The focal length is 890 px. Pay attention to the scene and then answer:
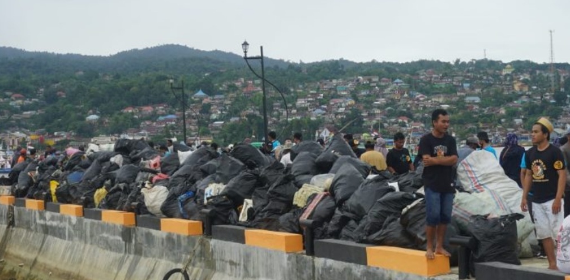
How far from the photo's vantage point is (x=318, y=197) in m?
9.57

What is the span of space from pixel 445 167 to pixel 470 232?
0.63 m

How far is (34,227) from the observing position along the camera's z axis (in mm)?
17613

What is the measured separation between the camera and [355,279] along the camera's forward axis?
26.3ft

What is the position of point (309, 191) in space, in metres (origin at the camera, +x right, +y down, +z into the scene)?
(0.28, 0.58, 10.02)

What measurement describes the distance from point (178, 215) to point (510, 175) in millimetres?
4479

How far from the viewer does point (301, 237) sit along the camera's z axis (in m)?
9.18

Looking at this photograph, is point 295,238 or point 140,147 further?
point 140,147

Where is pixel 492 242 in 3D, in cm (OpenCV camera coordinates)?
(165, 82, 707)

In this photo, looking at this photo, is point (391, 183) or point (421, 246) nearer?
point (421, 246)

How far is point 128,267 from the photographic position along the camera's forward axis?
12537 mm

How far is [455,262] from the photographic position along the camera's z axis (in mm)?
7552

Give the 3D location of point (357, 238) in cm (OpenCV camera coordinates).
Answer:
(68, 93, 839)

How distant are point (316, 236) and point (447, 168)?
2.21 m

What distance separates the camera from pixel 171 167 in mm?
15858

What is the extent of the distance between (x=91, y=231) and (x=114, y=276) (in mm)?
1711

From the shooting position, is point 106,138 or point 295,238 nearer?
point 295,238

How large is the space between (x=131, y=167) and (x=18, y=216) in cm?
415

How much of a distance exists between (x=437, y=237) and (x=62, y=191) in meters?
11.0

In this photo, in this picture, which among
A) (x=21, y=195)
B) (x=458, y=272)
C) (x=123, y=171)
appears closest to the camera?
(x=458, y=272)

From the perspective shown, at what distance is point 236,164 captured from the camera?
12.6 metres

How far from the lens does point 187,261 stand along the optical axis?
10884 mm

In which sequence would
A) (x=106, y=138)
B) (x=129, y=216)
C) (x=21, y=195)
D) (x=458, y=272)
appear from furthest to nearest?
1. (x=106, y=138)
2. (x=21, y=195)
3. (x=129, y=216)
4. (x=458, y=272)
